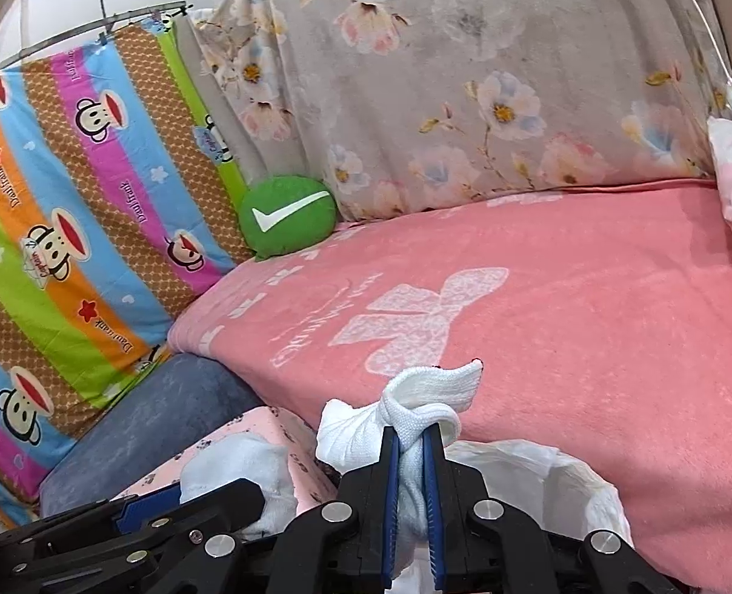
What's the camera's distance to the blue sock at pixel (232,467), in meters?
0.144
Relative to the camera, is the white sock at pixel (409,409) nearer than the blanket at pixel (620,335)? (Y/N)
Y
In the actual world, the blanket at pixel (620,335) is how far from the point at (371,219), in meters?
1.014
